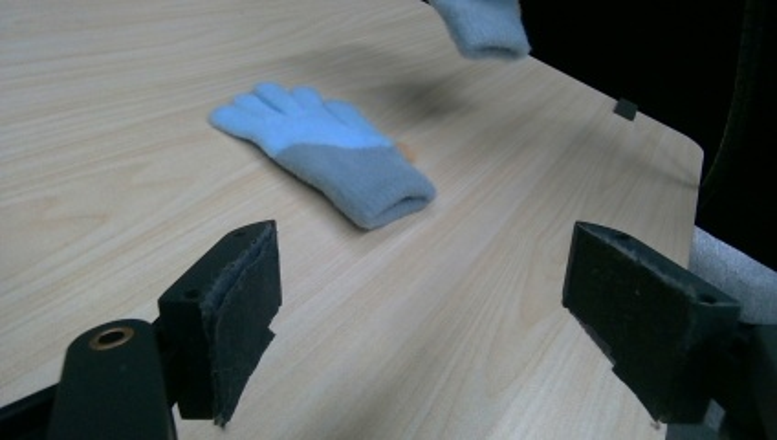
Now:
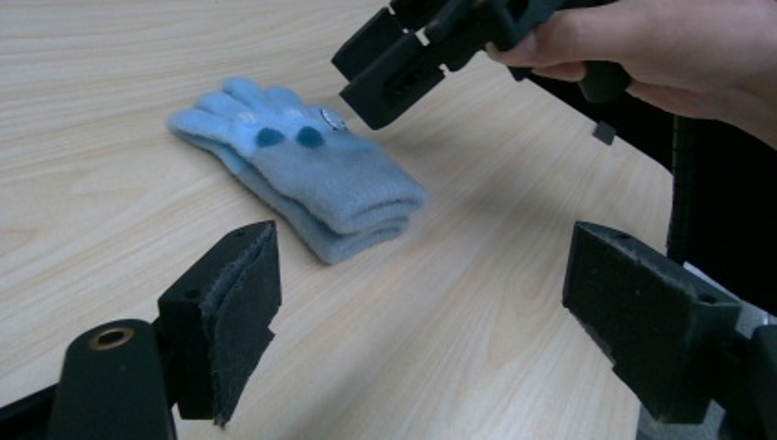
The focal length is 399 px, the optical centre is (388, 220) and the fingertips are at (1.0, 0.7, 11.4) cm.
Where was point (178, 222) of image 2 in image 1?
[226, 204]
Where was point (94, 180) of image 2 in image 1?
[150, 172]
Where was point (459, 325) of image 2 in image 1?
[490, 288]
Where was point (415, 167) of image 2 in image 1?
[438, 149]
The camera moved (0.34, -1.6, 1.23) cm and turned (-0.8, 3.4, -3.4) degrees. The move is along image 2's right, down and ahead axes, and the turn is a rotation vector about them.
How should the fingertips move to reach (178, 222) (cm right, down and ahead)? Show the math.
Same point in image 1: (226, 204)
Lens distortion: small
Without the rotation = (226, 204) rotated by (0.8, -3.4, 3.4) degrees = (199, 187)
Parallax in y = 187 - 222 = -35 px
Pixels from centre = 187 - 220 = -33 px
Depth = (focal length × move down - pixels from centre × move ahead) / parallax = (399 × (-1.6) - (-33) × 1.23) / (-35) = (-638.4 - (-40.59)) / (-35) = -597.81 / (-35) = 17.1 cm
Right of the camera = (x - centre x) × depth / focal length = (178 - 388) × 17.1 / 399 = -9.0 cm
Down from the camera = (y - centre y) × depth / focal length = (222 - 220) × 17.1 / 399 = 0.1 cm
Offset = (right, down, depth) - fingertips = (-9.0, 0.1, 17.1) - (1.0, 0.7, 11.4) = (-10.0, -0.6, 5.7) cm
Would closing now pinch that exact spot? no
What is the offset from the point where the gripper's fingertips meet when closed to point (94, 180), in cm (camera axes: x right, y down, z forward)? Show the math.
Same point in image 1: (150, 172)
Lens distortion: small
Without the rotation = (150, 172) rotated by (0.8, -3.4, 3.4) degrees = (120, 149)
Parallax in y = 149 - 180 = -31 px
Pixels from centre = 149 - 220 = -71 px
Depth = (focal length × move down - pixels from centre × move ahead) / parallax = (399 × (-1.6) - (-71) × 1.23) / (-31) = (-638.4 - (-87.33)) / (-31) = -551.07 / (-31) = 17.8 cm
Right of the camera ≈ -13.3 cm
Down from the camera ≈ -1.8 cm
Offset = (right, down, depth) - fingertips = (-13.3, -1.8, 17.8) - (1.0, 0.7, 11.4) = (-14.3, -2.5, 6.4) cm
Would closing now pinch that exact spot? no
